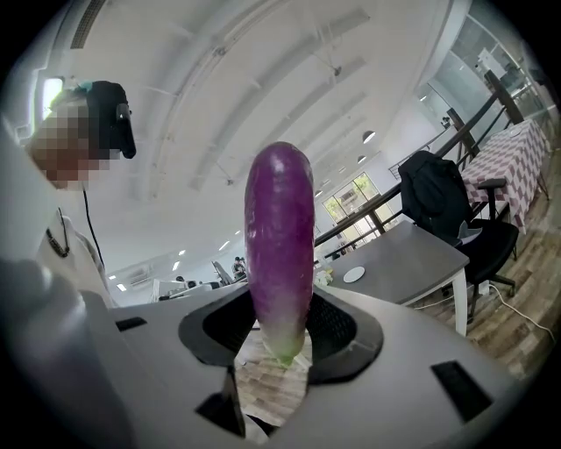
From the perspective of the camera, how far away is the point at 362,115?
12.192 ft

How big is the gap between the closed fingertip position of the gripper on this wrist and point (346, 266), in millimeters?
1052

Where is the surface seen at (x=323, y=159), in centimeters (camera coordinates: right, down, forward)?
(189.5, -276.5, 549.5)

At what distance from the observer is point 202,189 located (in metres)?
3.237

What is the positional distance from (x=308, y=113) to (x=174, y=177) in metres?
3.664

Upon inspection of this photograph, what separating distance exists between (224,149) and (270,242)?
3.210 meters

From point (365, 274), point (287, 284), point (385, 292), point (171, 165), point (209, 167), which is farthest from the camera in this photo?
point (209, 167)

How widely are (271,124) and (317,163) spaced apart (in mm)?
3335

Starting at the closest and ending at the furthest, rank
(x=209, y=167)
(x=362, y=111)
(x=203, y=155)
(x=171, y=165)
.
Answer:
(x=171, y=165), (x=203, y=155), (x=209, y=167), (x=362, y=111)

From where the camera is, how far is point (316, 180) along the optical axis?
21.669ft

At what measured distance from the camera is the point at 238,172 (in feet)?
12.118

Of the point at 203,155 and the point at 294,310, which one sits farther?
the point at 203,155

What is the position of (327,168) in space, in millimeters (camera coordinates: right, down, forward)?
(2340, -2610, 6213)

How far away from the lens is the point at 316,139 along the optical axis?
13.760ft

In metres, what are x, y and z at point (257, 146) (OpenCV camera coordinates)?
(-0.631, -2.012, 3.269)

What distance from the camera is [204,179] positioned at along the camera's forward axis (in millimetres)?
3022

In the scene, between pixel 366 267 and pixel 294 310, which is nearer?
pixel 294 310

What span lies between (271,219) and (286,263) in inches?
0.97

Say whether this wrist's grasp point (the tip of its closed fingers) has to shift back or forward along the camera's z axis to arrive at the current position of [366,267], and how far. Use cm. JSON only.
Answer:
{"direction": "forward", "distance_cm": 62.8}

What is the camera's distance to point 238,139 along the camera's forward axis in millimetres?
2744

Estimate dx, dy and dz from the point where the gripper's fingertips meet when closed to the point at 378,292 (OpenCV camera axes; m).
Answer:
(0.445, 0.269, 0.368)

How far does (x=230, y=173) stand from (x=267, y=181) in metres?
3.957

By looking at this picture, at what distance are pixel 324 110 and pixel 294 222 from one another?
15.021 feet

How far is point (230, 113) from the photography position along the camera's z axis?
2007 millimetres

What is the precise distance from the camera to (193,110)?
1.516 m

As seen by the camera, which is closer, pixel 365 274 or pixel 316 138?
pixel 365 274

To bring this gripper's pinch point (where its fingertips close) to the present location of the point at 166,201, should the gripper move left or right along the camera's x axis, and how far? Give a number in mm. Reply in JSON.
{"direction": "left", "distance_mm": 2774}
